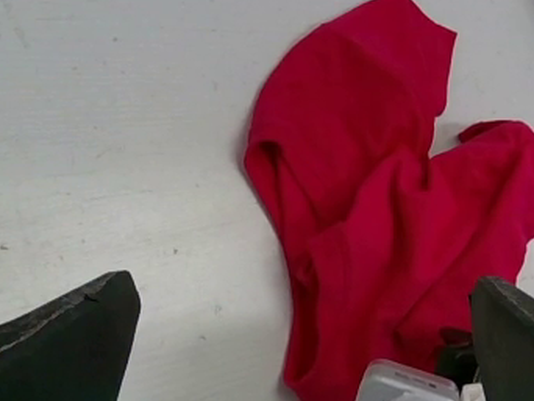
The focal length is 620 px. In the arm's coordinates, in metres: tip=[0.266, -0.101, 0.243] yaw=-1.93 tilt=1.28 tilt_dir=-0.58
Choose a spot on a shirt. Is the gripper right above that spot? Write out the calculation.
Shirt: pixel (305, 309)
Going straight down, the gripper lands at: (73, 361)
Gap right in the picture ≈ 0.141 m
Gap up in the picture ≈ 0.041 m
Picture right, in the arm's axes = (cos(yaw), sin(yaw)) = (cos(-1.93), sin(-1.93)) = (-0.352, -0.936)
Picture up, in the arm's axes = (-sin(yaw), cos(yaw)) = (0.936, -0.352)
Move = gap right * picture right + gap up * picture up = 0.141 * (-0.352, -0.936) + 0.041 * (0.936, -0.352) = (-0.011, -0.146) m
Goal = tip + move = (0.266, -0.101) + (-0.011, -0.146) = (0.255, -0.247) m
Length of the move = sqrt((-0.011)^2 + (-0.146)^2) = 0.146 m
Lined up (within 0.02 m)? 0.146 >= 0.02, so no
